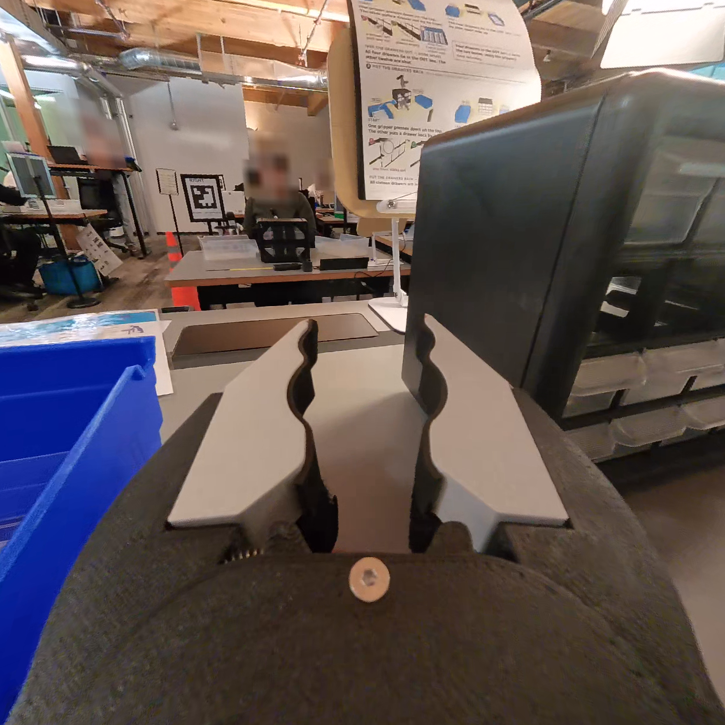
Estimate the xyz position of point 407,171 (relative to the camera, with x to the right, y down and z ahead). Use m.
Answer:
(0.067, -0.282, 0.482)

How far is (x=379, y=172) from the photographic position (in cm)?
47.3

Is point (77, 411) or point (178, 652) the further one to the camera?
point (77, 411)

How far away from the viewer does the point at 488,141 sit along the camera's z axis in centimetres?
16.5

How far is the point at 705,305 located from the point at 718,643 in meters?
0.17

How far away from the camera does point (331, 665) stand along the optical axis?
0.04 metres

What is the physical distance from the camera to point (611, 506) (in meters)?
0.06

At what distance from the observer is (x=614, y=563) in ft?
0.18

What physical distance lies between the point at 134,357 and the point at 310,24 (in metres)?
6.88

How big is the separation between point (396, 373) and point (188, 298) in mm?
2445

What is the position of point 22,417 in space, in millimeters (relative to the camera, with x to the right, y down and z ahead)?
(-181, 29, 181)

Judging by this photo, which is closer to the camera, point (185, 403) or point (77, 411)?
point (77, 411)

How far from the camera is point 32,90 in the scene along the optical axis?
192.34 inches

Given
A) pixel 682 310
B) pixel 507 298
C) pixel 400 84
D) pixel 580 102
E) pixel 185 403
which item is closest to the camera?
pixel 580 102

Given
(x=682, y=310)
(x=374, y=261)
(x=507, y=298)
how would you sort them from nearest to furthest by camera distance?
(x=507, y=298), (x=682, y=310), (x=374, y=261)

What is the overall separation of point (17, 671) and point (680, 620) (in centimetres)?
13.5

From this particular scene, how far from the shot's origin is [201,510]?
0.214 ft

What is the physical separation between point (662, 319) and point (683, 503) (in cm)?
12.7

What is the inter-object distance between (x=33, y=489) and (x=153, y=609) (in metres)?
0.21

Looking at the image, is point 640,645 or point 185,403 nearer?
point 640,645

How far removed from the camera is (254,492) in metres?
0.07

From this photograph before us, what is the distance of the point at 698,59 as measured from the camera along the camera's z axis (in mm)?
517

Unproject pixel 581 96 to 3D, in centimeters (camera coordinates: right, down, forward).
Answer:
(8.1, -9.9, 11.9)
